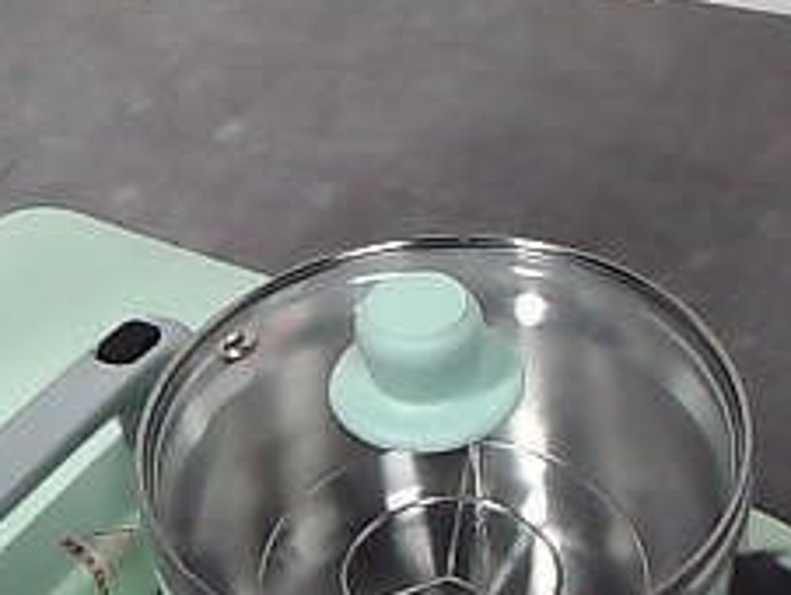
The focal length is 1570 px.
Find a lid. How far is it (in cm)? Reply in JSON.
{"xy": [505, 397], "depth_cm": 39.4}
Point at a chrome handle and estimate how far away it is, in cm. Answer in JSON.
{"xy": [106, 386], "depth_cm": 47.9}
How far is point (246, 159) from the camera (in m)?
0.797
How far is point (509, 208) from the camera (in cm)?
72.7
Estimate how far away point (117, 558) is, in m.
0.480
